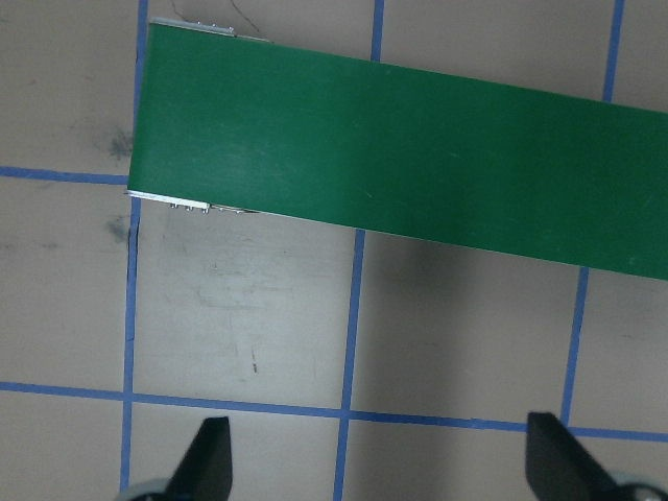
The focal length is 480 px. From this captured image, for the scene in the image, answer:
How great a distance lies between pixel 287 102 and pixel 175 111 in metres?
0.101

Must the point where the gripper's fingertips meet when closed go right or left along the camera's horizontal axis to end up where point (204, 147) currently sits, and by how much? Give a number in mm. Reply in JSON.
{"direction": "left", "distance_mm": 134}

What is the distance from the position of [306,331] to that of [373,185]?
18.4cm

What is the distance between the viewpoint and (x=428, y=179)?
1.440 ft

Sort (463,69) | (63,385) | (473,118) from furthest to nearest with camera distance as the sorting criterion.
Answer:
(63,385) → (463,69) → (473,118)

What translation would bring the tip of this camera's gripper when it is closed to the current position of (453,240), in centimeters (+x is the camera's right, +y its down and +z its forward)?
(9.3, -6.7, 28.0)

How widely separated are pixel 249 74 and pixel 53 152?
24.1cm

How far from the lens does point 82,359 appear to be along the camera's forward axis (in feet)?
1.739

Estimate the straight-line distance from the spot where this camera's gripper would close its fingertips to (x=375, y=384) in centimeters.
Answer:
38.2

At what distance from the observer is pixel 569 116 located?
43.9 centimetres

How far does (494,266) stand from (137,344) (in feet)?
1.303

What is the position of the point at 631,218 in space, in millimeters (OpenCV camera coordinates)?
(270, -29, 444)

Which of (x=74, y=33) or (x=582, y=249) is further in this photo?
(x=74, y=33)

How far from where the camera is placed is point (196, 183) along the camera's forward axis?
1.439 feet

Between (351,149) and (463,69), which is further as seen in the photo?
(463,69)

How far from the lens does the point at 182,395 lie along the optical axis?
1.749ft

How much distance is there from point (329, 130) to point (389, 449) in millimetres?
351

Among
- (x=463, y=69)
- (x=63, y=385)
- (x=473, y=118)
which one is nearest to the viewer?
(x=473, y=118)

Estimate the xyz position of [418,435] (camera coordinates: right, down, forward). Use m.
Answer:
(0.088, 0.207, 0.536)

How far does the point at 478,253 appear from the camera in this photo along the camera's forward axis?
0.517 metres

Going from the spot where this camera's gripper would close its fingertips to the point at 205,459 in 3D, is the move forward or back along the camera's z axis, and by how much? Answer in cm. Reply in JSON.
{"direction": "back", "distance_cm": 4.0}

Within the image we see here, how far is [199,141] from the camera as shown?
43.7cm

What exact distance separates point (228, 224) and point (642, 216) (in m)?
0.405

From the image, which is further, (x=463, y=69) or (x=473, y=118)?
(x=463, y=69)

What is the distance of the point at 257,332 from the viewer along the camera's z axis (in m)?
0.526

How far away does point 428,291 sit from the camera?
1.710 ft

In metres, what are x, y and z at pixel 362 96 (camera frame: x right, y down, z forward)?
(0.022, -0.138, 0.435)
